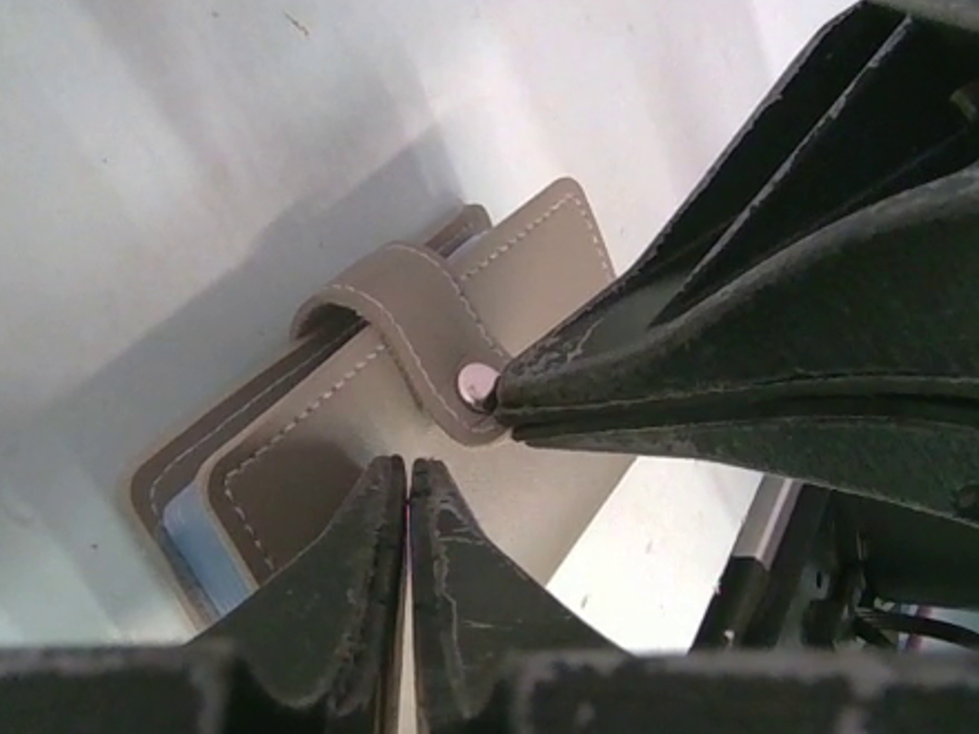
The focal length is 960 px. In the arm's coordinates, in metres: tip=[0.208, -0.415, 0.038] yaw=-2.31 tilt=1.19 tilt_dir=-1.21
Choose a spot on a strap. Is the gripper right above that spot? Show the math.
Strap: pixel (399, 288)
Where the gripper would land: (404, 477)
Gap right in the image ~ 0.002 m
Gap up in the image ~ 0.030 m
Image right, in the arm's axes = (cos(yaw), sin(yaw)) = (cos(-2.31), sin(-2.31)) = (-0.674, -0.739)
Image up, in the arm's axes = (-sin(yaw), cos(yaw)) = (0.739, -0.674)
Move = gap right * image right + gap up * image up = 0.002 * (-0.674, -0.739) + 0.030 * (0.739, -0.674) = (0.021, -0.022) m
Goal = tip + move = (0.208, -0.415) + (0.021, -0.022) = (0.229, -0.437) m
Distance to move = sqrt(0.021**2 + (-0.022)**2) = 0.030 m
Lined up (within 0.02 m)? 0.030 >= 0.02, so no
